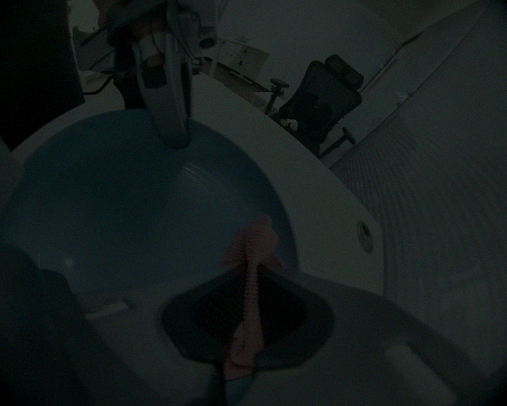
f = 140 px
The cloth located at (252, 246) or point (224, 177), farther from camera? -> point (224, 177)
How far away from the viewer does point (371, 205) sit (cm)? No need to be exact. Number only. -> 39
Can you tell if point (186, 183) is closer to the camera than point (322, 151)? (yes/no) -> yes
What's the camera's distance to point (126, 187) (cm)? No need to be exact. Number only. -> 10
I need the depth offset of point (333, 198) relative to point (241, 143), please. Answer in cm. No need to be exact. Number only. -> 4
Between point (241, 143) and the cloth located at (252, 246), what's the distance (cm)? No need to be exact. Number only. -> 14
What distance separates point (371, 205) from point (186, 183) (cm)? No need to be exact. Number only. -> 54
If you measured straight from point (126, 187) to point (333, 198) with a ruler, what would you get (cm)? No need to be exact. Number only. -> 29
